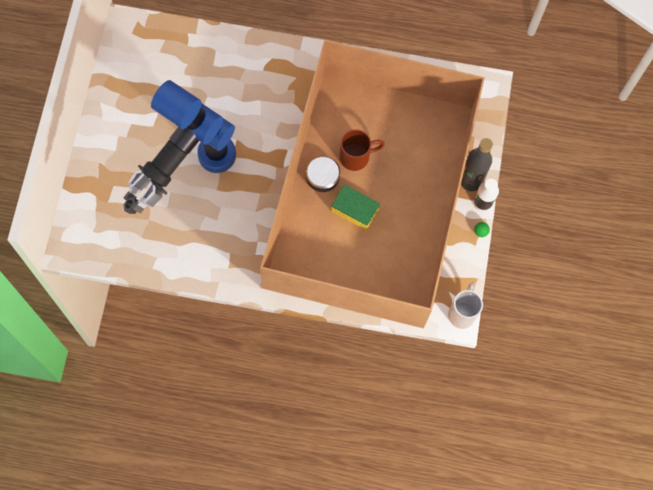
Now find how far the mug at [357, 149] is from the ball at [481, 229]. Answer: 37cm
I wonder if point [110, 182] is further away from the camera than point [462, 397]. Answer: No
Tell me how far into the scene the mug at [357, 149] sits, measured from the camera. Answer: 286cm
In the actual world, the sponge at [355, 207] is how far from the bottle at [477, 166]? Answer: 31cm
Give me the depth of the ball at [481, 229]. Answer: 278cm
